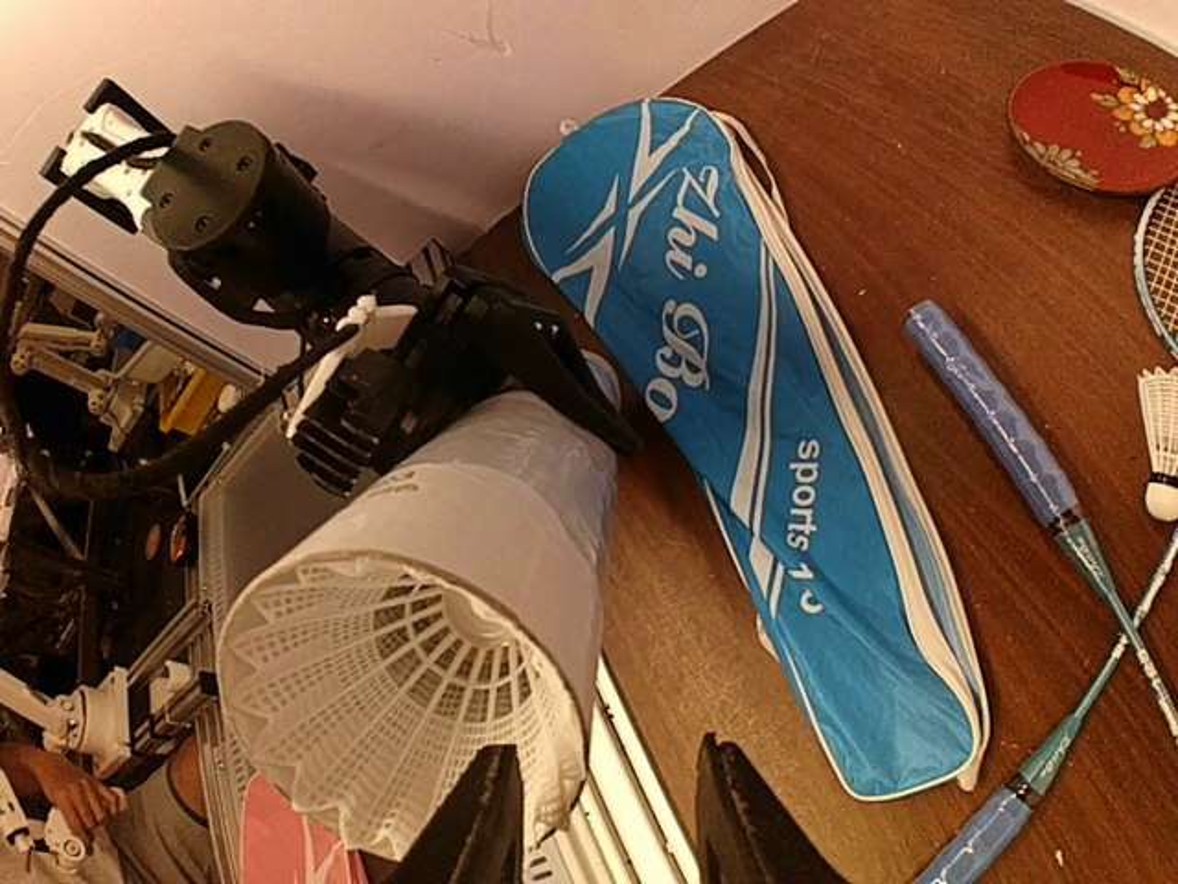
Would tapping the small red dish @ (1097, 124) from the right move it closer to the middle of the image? yes
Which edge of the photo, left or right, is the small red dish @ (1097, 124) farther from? left
